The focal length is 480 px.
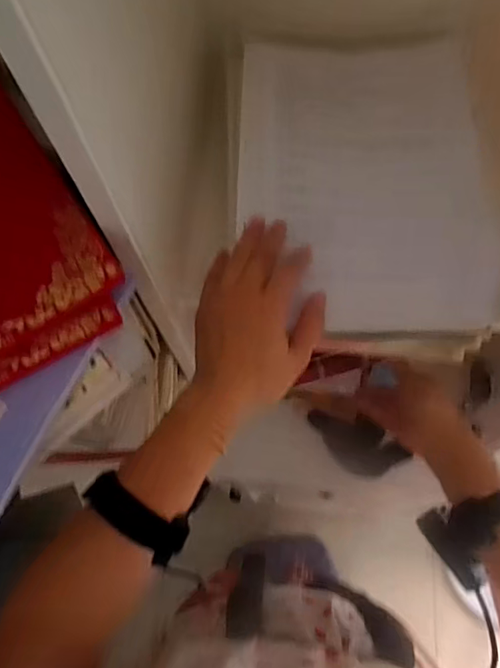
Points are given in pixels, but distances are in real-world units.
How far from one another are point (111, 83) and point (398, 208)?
264 millimetres

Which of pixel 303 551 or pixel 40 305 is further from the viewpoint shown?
pixel 303 551

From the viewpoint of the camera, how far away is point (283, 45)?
18.01 inches

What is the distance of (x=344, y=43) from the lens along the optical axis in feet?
1.500

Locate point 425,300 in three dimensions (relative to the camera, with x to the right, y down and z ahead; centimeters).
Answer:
(13.6, -2.6, 37.3)

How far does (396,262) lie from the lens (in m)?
0.384

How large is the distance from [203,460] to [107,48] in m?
0.341

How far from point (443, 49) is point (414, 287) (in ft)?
0.794

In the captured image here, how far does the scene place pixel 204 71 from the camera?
46.5cm

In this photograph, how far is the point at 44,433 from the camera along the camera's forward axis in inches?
12.33

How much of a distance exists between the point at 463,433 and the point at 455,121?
271 mm

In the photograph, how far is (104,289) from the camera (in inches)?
11.98

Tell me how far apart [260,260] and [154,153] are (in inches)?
6.65

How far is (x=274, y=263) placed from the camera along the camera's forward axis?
374 mm

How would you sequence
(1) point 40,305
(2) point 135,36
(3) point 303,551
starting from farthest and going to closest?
(3) point 303,551
(2) point 135,36
(1) point 40,305

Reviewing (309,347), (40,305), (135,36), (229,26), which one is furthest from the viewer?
(229,26)

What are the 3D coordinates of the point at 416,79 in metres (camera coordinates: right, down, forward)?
(0.153, -0.233, 0.437)

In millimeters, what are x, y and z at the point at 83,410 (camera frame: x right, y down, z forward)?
(-115, 52, 334)

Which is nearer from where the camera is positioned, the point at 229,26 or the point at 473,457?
the point at 473,457

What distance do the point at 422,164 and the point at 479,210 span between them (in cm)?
6.4

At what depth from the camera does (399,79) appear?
1.441ft

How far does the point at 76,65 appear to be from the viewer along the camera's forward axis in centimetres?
37.5

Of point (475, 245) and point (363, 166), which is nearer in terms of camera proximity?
point (475, 245)
